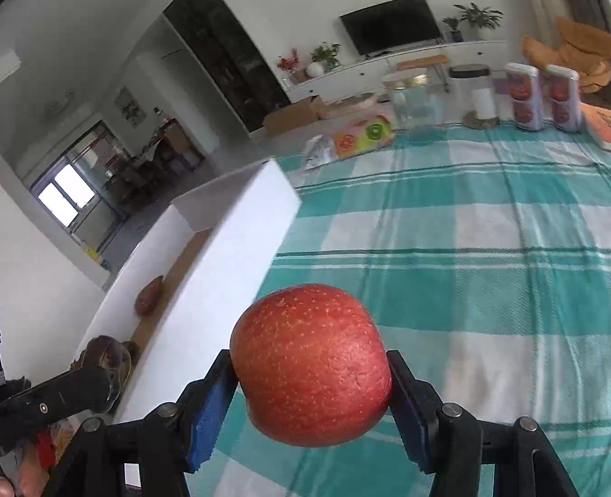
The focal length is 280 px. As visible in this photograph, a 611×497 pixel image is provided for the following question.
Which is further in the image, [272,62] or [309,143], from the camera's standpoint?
[272,62]

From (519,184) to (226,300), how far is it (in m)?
0.413

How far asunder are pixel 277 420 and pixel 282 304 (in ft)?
0.128

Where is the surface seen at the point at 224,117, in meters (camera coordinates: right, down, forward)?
(-1.346, -2.236, 4.176)

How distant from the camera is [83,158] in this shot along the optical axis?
3.901 metres

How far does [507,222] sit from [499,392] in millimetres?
193

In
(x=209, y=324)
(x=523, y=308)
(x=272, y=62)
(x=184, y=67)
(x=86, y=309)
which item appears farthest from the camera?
(x=184, y=67)

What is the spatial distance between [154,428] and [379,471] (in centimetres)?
18.4

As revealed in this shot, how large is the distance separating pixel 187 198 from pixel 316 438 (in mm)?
570

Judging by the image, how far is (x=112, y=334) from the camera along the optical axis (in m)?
0.430

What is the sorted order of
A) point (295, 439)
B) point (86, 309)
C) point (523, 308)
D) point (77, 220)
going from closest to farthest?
1. point (295, 439)
2. point (523, 308)
3. point (86, 309)
4. point (77, 220)

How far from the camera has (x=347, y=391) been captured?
0.249ft

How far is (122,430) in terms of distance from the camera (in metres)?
0.058

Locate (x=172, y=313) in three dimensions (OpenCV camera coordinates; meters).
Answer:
(-0.139, 0.065, 0.261)

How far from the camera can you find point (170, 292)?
0.496 m

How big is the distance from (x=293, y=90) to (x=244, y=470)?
10.594 feet

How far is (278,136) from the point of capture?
2.898 meters

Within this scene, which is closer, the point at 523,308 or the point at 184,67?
the point at 523,308

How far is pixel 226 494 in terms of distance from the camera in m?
0.184

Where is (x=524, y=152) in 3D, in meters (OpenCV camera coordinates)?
(0.340, -0.166, 0.317)

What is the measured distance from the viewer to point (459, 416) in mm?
61

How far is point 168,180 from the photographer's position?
3.918 m

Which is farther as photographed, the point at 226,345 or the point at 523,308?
the point at 226,345
